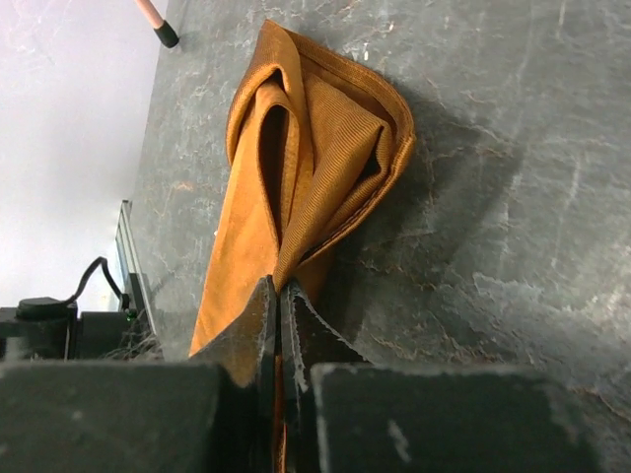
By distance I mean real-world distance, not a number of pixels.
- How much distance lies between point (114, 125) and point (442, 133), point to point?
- 63.2 centimeters
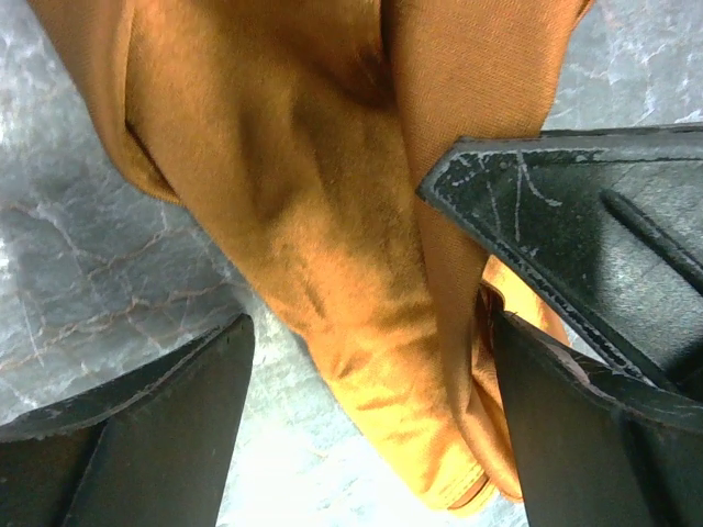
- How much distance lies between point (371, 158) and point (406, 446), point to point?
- 11.7 centimeters
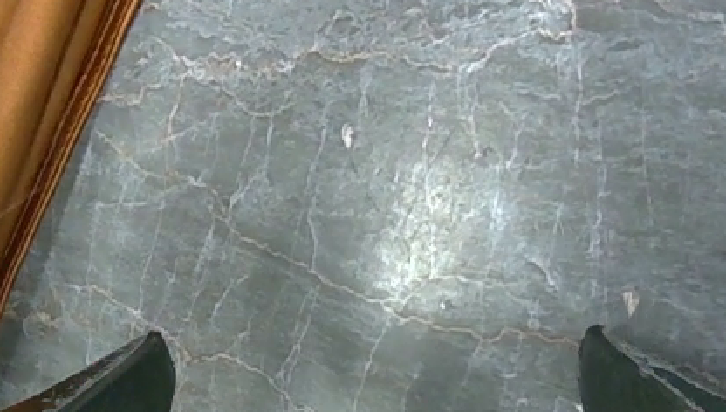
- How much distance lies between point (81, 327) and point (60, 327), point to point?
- 0.8 centimeters
